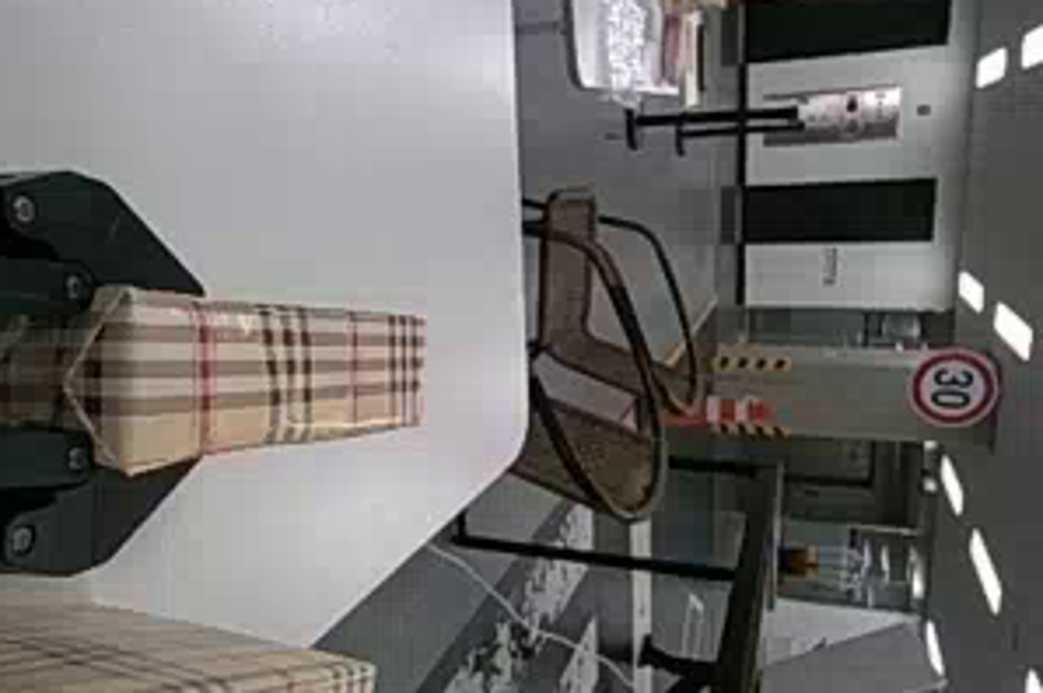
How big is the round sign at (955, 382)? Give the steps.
True size ~ 41.9 cm
Edge pixels: (955, 351), (955, 425)
Apparent size = 425 - 351 = 74 px
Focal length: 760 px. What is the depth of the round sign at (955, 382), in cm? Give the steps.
Distance = focal length * true size / apparent size = 760 * 41.9 / 74 = 430.3 cm
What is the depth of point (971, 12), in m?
7.667
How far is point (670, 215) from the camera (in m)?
5.771
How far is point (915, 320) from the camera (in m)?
8.529
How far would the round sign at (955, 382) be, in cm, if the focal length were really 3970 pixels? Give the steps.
Distance = focal length * true size / apparent size = 3970 * 41.9 / 74 = 2247.9 cm
